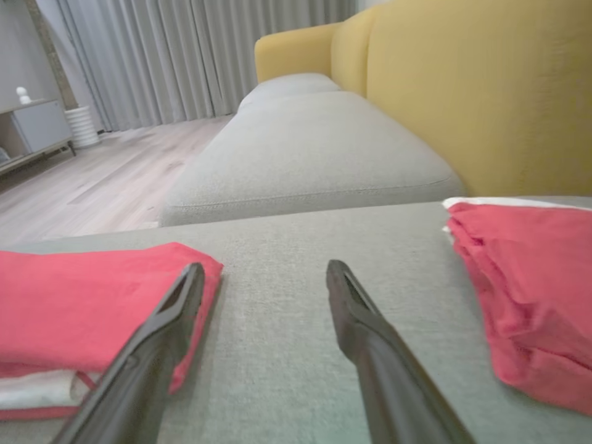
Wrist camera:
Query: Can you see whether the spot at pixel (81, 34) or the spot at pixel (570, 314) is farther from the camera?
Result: The spot at pixel (81, 34) is further away.
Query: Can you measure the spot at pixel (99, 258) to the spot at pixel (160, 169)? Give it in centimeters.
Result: It comes to 185.0 cm.
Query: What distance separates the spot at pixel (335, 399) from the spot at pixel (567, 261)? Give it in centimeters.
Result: The distance is about 16.1 cm.
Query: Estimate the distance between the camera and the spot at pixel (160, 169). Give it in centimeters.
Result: Looks like 188.2 cm.
